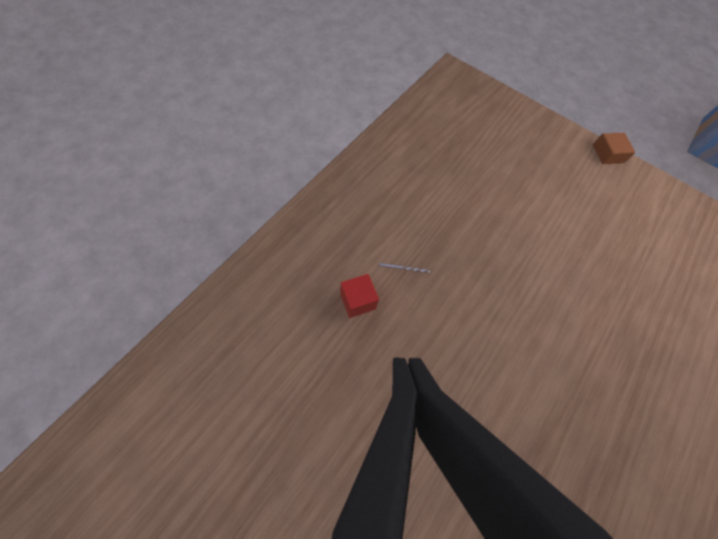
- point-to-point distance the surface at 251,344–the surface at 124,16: 1.94 metres.
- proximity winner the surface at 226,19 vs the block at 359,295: The block at 359,295.
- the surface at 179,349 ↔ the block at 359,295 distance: 0.20 metres.
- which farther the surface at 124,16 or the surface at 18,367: The surface at 124,16.
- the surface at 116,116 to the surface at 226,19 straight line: 0.69 metres.
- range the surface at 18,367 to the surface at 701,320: 1.46 metres.
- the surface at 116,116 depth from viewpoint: 1.42 metres.
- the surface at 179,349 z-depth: 0.40 metres.
